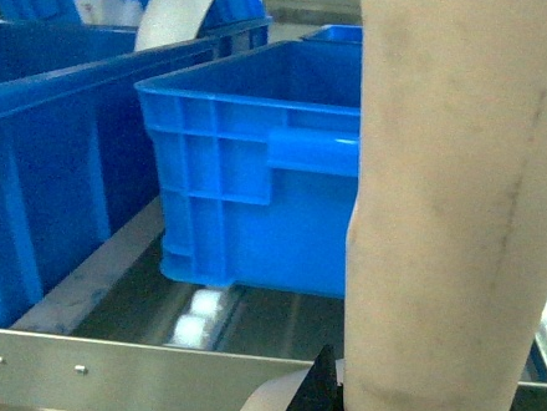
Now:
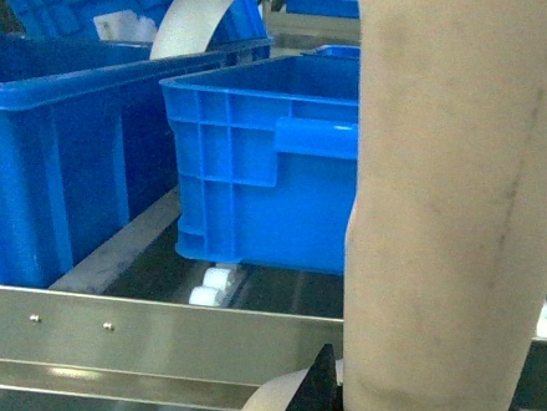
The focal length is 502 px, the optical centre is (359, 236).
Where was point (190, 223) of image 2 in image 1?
[175, 242]
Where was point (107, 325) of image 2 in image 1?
[78, 366]
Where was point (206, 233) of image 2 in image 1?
[194, 253]
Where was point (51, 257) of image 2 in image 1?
[16, 287]
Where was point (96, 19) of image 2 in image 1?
[77, 0]
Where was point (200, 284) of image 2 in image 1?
[188, 310]
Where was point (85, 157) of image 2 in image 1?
[51, 173]
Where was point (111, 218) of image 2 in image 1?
[88, 234]
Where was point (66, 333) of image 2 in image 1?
[36, 371]
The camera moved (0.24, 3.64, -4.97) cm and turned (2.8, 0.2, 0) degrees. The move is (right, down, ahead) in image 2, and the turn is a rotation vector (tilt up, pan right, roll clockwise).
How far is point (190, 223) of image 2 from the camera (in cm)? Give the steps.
In image 1: (175, 242)
Lens distortion: small
Without the rotation = (175, 242) rotated by (-2.8, -0.2, 0) degrees = (173, 267)
Parallax in y = 267 − 223 = 44 px
Pixels from centre = 267 − 236 = 31 px
Depth = (focal length × move down − pixels from centre × move ahead) ÷ parallax = (502 × 3.64 − 31 × (-4.97)) ÷ 44 = (1827.28 − (-154.07)) ÷ 44 = 1981.35 ÷ 44 = 45.0 cm
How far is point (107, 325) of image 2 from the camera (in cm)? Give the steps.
In image 1: (78, 366)
Lens distortion: small
Without the rotation = (78, 366) rotated by (-2.8, -0.2, 0) degrees = (72, 393)
Parallax in y = 393 − 325 = 68 px
Pixels from centre = 393 − 236 = 157 px
Depth = (focal length × move down − pixels from centre × move ahead) ÷ parallax = (502 × 3.64 − 157 × (-4.97)) ÷ 68 = (1827.28 − (-780.29)) ÷ 68 = 2607.57 ÷ 68 = 38.3 cm
